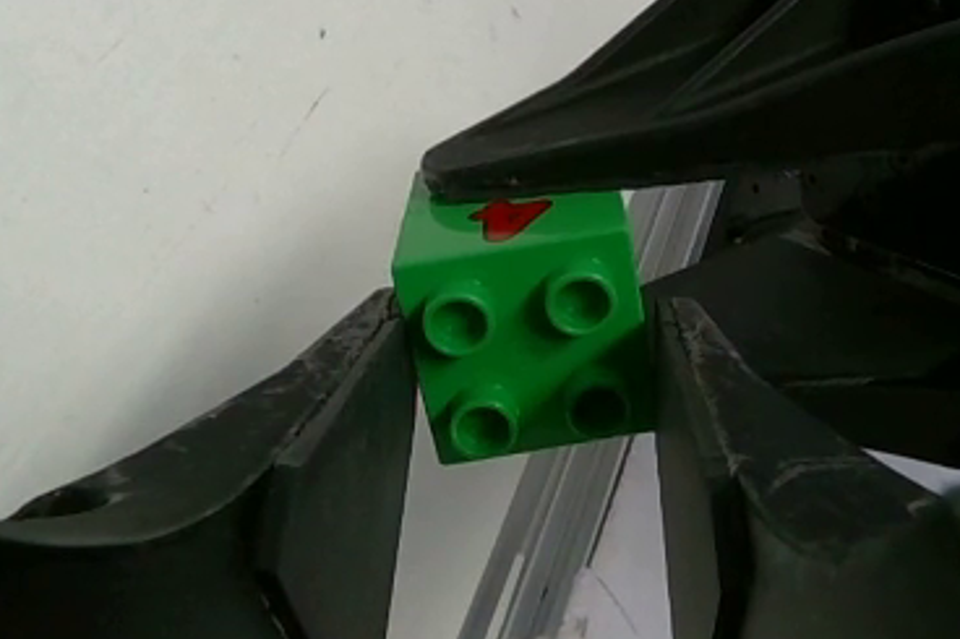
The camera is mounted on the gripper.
Input: Range to the green studded plastic brick? A rough figure will do.
Output: About 0.14 m
Input: For my lab report, what is the width of the green studded plastic brick? A rough figure will do.
Output: About 0.03 m
